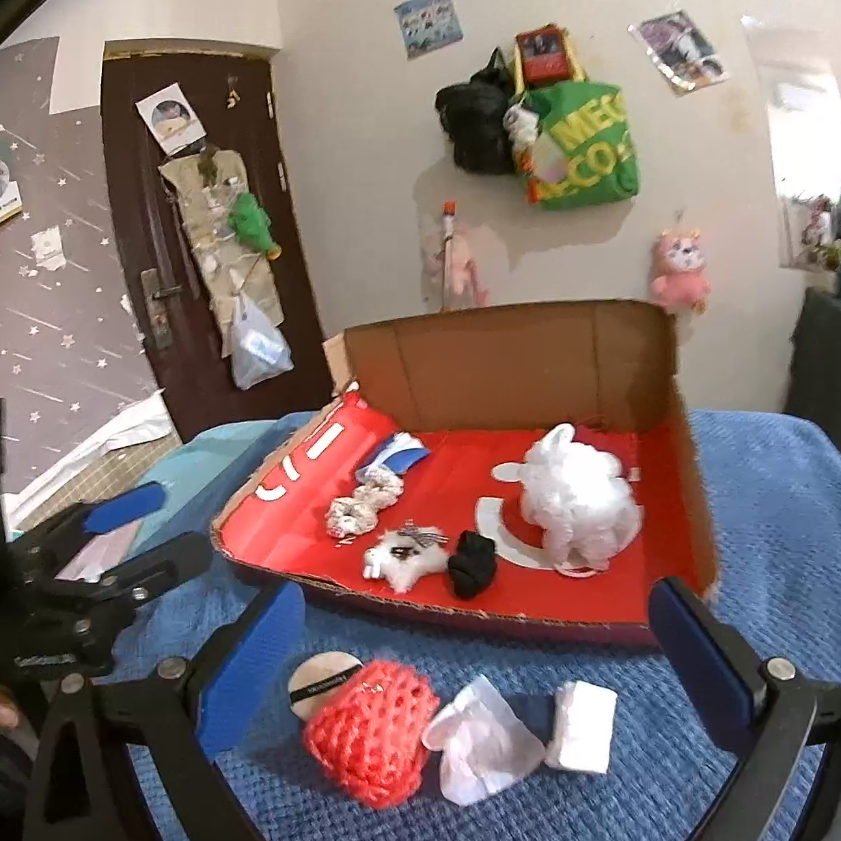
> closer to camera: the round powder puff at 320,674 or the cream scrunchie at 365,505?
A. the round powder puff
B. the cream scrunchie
A
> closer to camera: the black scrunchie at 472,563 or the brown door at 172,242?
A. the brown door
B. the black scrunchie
B
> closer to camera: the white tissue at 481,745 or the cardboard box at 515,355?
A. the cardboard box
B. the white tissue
B
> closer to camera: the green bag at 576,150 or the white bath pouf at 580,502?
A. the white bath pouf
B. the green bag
A
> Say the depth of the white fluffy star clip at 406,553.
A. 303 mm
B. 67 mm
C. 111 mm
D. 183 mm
A
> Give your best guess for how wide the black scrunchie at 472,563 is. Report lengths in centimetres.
3.2 cm
